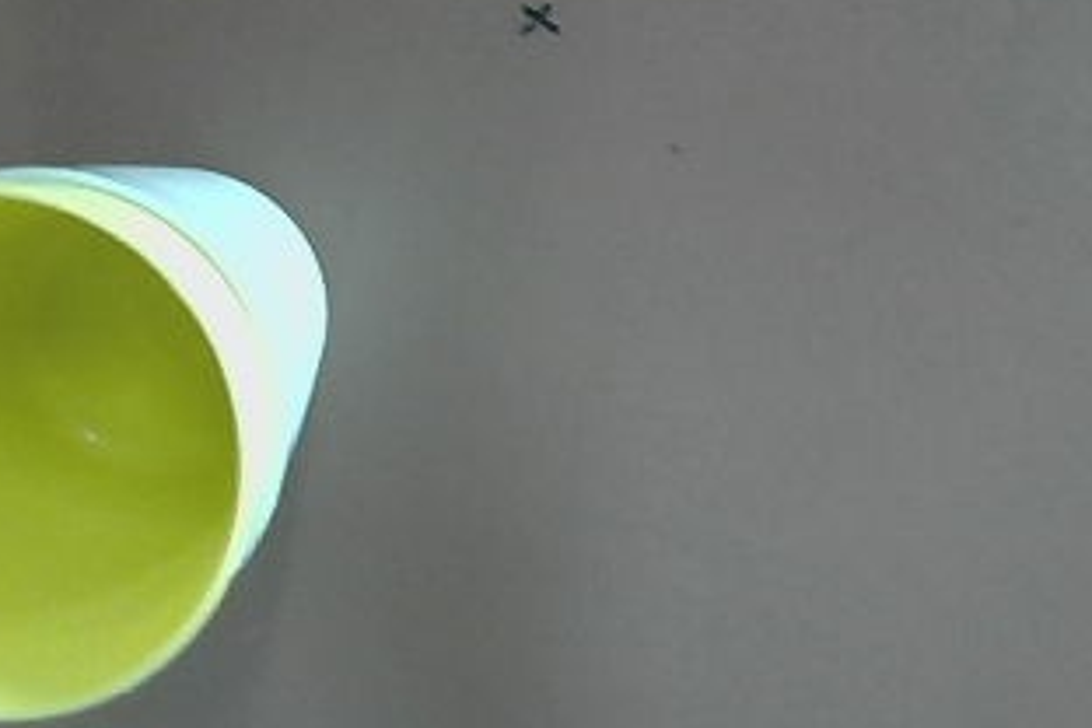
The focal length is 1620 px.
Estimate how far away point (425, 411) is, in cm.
34.3
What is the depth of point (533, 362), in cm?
34.2
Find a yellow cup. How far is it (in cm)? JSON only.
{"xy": [12, 400], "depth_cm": 29.0}
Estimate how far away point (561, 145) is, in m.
0.337
